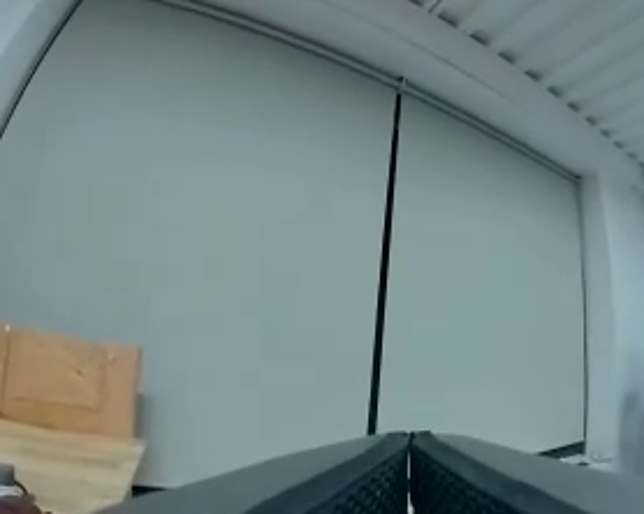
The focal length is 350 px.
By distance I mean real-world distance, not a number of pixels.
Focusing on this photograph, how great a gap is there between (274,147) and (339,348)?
0.940m

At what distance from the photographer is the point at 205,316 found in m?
1.346

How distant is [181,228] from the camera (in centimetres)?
138.6

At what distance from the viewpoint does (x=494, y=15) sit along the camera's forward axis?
162.7 centimetres

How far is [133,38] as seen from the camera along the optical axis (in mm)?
1468

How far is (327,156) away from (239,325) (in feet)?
2.851

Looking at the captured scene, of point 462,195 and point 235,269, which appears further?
point 462,195

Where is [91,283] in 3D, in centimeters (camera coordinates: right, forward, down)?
(-85.4, 123.9, 9.3)

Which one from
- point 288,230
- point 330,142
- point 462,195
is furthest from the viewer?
point 462,195

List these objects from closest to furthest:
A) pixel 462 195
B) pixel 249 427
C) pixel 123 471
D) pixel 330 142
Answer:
pixel 123 471
pixel 249 427
pixel 330 142
pixel 462 195

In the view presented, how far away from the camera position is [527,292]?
191.2 cm

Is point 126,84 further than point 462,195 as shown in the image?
No

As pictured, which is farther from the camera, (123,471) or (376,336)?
(376,336)

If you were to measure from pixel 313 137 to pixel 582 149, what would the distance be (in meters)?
2.046

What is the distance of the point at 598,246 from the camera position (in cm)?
210.2

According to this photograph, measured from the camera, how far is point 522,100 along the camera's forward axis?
1905mm

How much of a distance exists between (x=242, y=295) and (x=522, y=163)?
205.4 cm

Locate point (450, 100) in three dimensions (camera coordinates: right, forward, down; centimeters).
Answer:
(77.5, 200.0, -100.2)

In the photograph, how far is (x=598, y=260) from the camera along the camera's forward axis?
2.081 meters

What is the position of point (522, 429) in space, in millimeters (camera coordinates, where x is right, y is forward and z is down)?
(1123, 1685, 1025)

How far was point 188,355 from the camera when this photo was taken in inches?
51.01

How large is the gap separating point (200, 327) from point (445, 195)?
139.8 centimetres

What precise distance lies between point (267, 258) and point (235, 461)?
808mm
